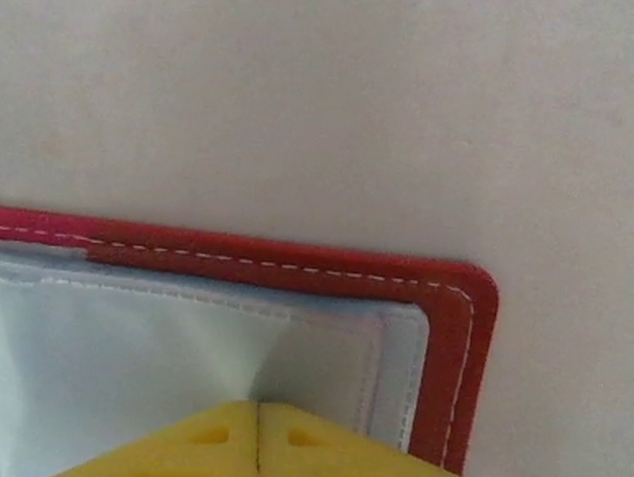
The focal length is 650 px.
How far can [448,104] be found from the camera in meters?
0.088

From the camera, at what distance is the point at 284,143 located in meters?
0.089

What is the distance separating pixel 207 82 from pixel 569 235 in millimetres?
55

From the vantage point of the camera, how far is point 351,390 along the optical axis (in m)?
0.098

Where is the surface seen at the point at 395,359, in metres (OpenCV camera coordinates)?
(0.011, 0.018, 0.098)

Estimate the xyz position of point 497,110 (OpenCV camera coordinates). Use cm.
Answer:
(2.4, -1.7, 8.9)

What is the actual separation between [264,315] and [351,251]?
0.016 metres

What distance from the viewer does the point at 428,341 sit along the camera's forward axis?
3.85 inches

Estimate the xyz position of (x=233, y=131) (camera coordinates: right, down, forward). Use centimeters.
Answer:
(-1.2, -1.5, 8.8)

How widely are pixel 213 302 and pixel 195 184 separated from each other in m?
0.017

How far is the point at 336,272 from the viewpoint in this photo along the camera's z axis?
3.71 inches

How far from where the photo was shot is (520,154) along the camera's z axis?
0.297ft

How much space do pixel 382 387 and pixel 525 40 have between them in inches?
2.08

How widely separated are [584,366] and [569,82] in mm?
42

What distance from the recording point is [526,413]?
10.3cm

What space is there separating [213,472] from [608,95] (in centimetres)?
6.9

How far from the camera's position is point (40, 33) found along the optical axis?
83 mm

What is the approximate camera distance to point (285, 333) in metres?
0.095
